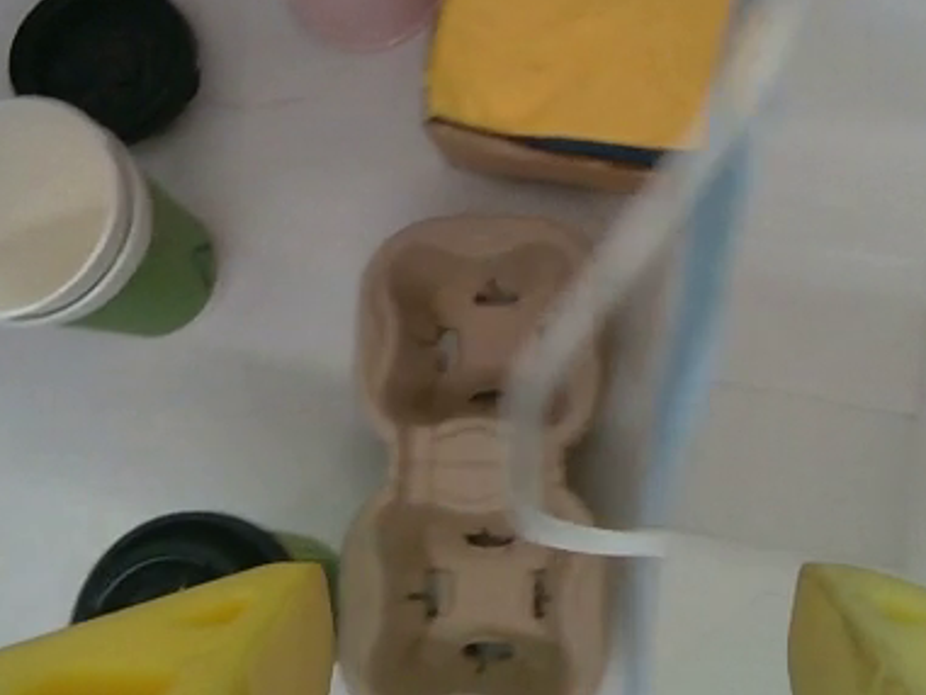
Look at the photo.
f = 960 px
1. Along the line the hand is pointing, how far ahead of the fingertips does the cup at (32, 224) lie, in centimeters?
27.3
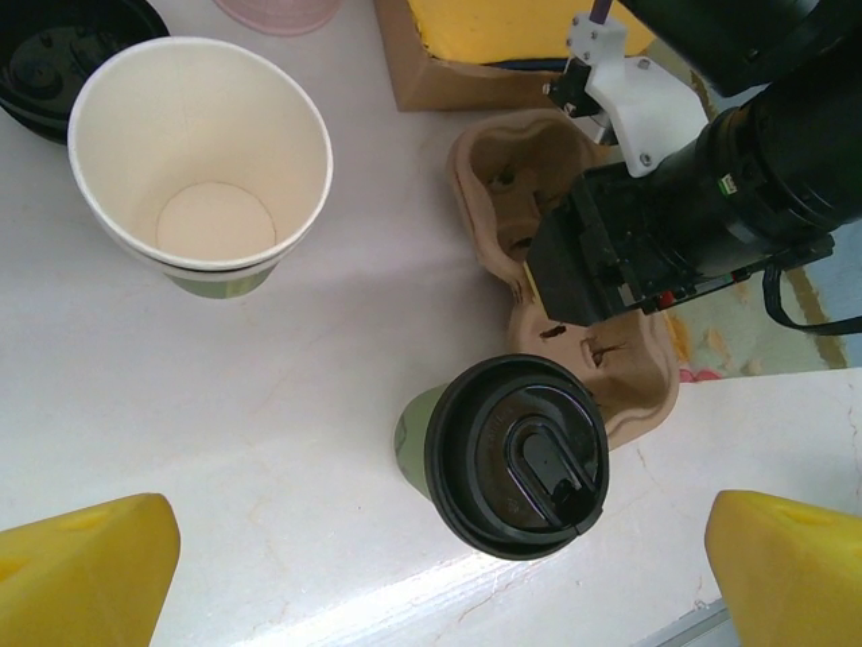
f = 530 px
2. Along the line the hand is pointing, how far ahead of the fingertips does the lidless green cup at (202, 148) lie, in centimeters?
19.6
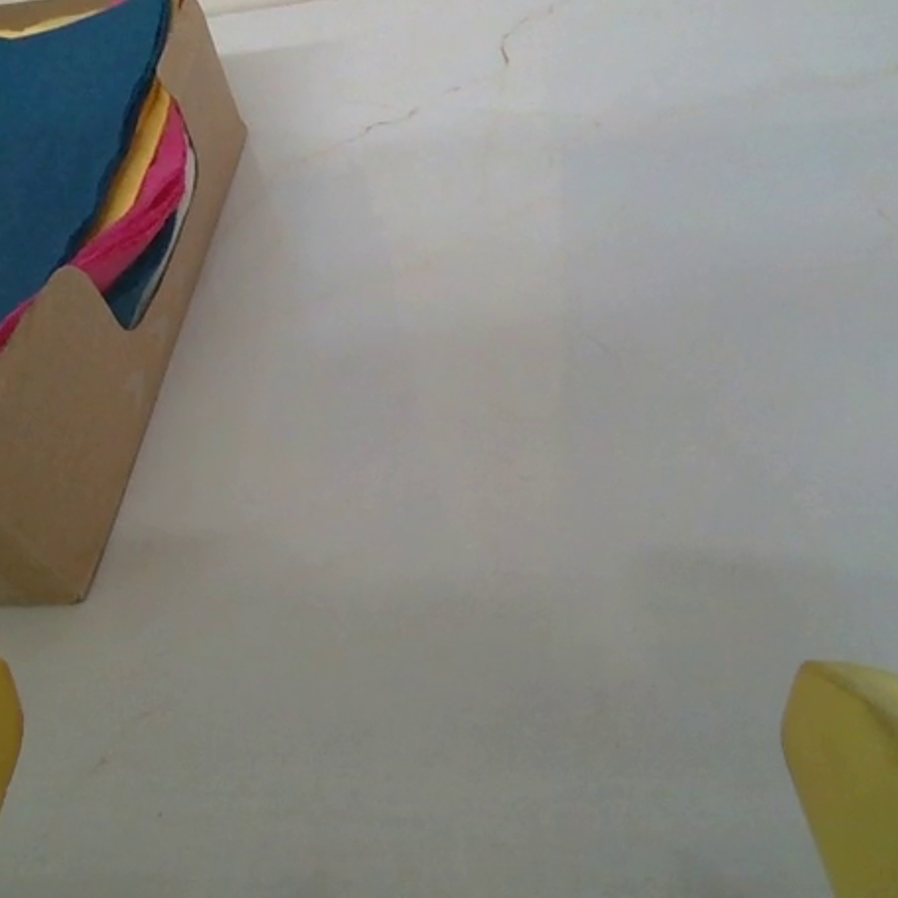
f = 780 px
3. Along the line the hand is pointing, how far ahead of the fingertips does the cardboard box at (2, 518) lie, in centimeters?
6.6
